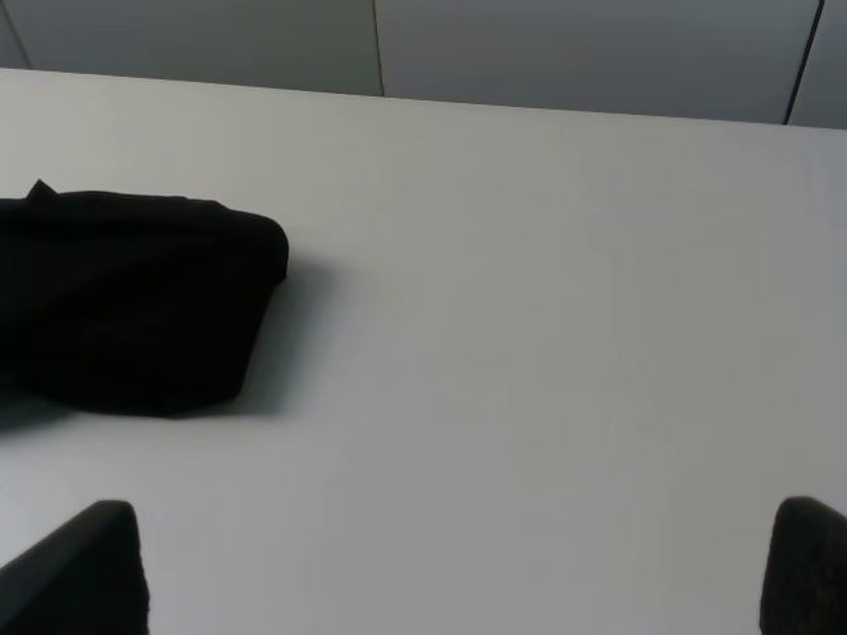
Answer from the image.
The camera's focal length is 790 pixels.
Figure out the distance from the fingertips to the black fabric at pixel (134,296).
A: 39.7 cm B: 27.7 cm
A
